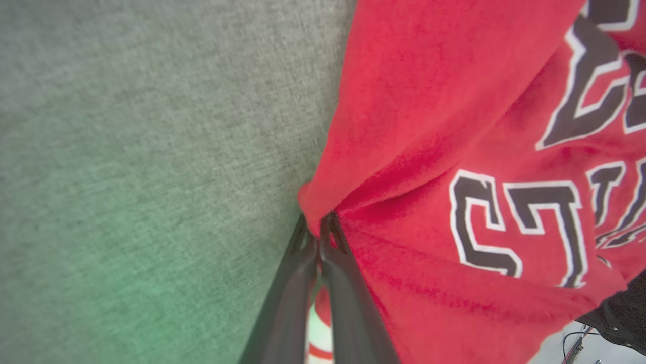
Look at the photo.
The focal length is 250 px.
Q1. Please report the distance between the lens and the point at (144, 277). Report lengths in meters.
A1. Roughly 0.069 m.

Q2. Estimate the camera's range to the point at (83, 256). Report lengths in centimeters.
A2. Roughly 6.2 cm.

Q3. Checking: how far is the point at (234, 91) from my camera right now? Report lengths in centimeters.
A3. Roughly 6.3 cm.

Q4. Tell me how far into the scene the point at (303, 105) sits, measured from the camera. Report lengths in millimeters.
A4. Roughly 74 mm.

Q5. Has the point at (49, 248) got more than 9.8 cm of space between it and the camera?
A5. No.

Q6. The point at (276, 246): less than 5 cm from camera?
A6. No.

